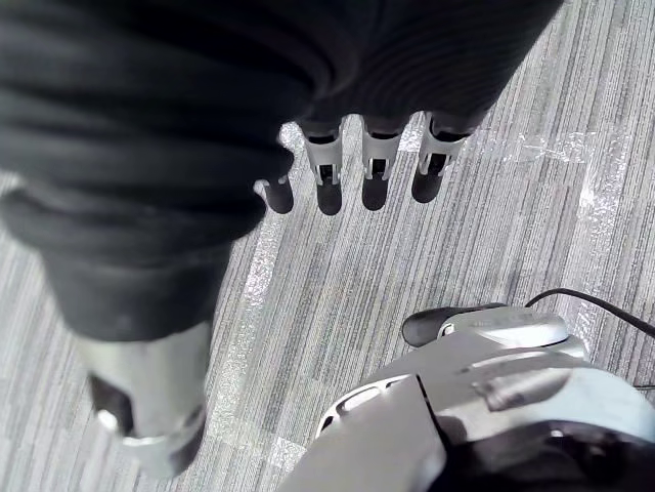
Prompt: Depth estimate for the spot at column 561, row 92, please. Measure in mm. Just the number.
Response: 553

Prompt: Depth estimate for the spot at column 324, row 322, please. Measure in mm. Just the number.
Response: 595

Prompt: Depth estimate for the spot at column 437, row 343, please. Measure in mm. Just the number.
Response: 165

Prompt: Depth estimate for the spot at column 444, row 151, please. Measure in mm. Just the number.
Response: 141

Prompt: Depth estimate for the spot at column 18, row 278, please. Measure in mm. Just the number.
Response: 803

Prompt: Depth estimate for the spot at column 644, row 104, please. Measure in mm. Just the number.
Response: 522

